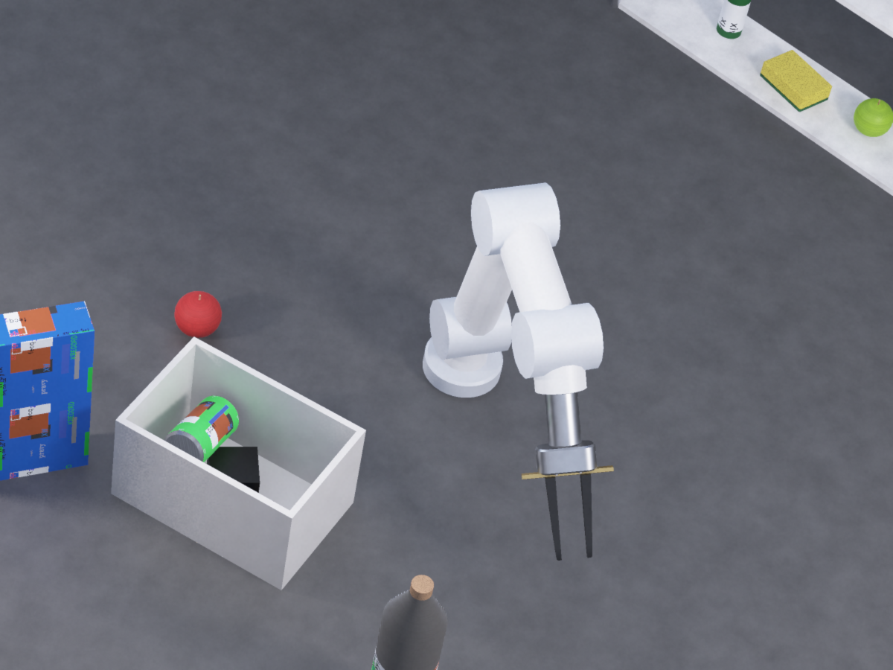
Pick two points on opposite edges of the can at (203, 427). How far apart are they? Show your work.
Real size ≈ 6.4 cm
Edges: (189, 413), (220, 444)
Apparent size = √((220 - 189)² + (444 - 413)²) = 44 px
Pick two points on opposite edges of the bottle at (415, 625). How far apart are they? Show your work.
Real size ≈ 8.5 cm
Edges: (382, 619), (445, 632)
Apparent size = √((445 - 382)² + (632 - 619)²) = 64 px
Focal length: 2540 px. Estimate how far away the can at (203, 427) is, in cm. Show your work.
Depth = focal length · real size / apparent size = 2540 · 6.4 / 44 = 369.5 cm
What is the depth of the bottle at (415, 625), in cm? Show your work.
Depth = focal length · real size / apparent size = 2540 · 8.5 / 64 = 337.3 cm
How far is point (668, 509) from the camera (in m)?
3.878
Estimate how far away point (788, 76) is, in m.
4.526
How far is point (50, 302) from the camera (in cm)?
398.9
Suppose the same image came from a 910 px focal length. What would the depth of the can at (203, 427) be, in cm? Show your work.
Depth = focal length · real size / apparent size = 910 · 6.4 / 44 = 132.4 cm
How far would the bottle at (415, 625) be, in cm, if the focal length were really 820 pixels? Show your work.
Depth = focal length · real size / apparent size = 820 · 8.5 / 64 = 108.9 cm
